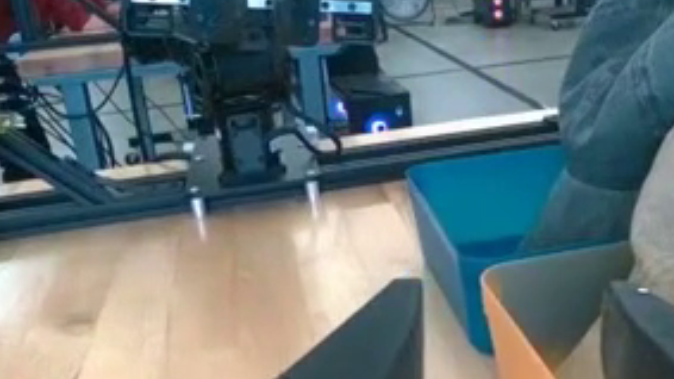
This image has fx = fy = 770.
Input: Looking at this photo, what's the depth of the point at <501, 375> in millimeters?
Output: 390
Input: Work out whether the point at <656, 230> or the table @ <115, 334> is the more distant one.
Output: table @ <115, 334>
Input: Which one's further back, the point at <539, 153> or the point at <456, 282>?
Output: point at <539, 153>
